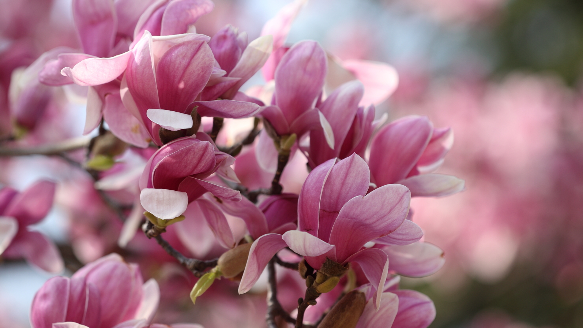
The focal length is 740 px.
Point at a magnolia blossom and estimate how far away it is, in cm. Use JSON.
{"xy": [342, 224], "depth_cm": 38.3}
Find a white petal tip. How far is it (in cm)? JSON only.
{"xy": [169, 119], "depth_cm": 38.1}
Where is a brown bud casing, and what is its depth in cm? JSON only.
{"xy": [341, 321], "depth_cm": 39.6}
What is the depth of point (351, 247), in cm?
39.4
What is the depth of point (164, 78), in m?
0.40
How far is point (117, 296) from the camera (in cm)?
43.7
